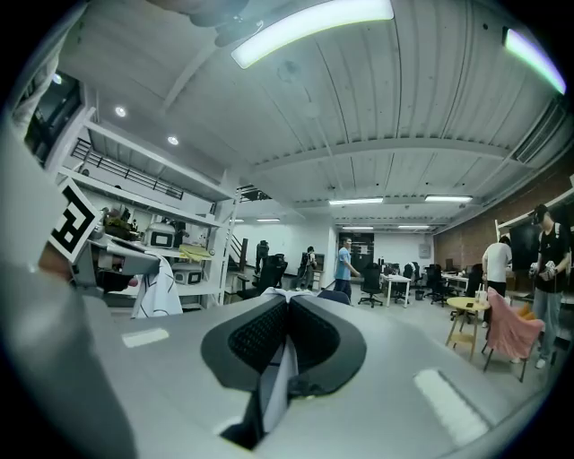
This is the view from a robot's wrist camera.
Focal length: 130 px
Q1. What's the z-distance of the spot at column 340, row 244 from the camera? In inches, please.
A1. 217.3 inches

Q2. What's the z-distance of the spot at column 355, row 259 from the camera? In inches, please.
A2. 200.7 inches

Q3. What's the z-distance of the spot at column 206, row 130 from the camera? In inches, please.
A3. 66.5 inches

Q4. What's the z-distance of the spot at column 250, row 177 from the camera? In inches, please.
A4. 108.8 inches

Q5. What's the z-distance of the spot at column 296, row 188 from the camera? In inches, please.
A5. 135.8 inches

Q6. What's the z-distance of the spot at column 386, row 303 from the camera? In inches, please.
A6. 117.4 inches

